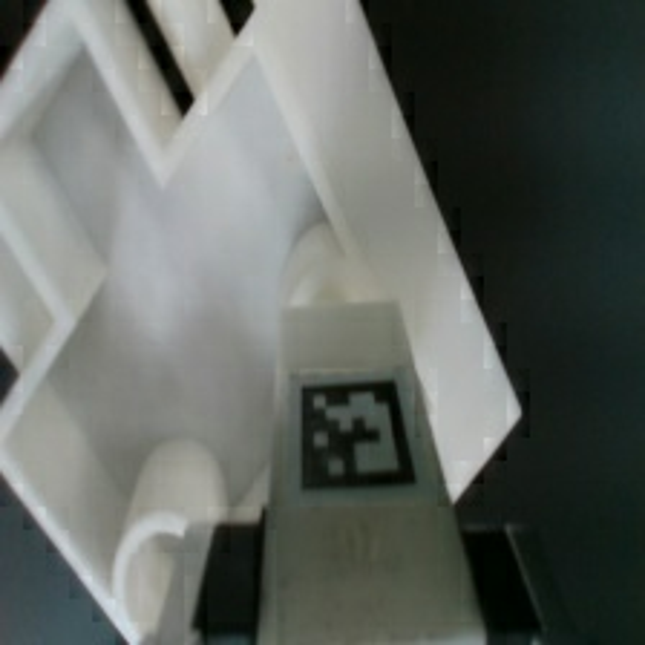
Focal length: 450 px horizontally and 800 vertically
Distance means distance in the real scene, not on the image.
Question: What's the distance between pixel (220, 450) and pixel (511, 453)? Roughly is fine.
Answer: 11 centimeters.

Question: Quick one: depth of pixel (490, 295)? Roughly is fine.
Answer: 17 centimeters.

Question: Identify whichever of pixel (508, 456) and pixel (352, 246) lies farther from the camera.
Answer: Pixel (508, 456).

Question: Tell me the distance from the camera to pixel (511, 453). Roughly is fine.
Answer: 18 centimeters.

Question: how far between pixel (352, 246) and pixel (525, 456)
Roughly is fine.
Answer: 10 centimeters.

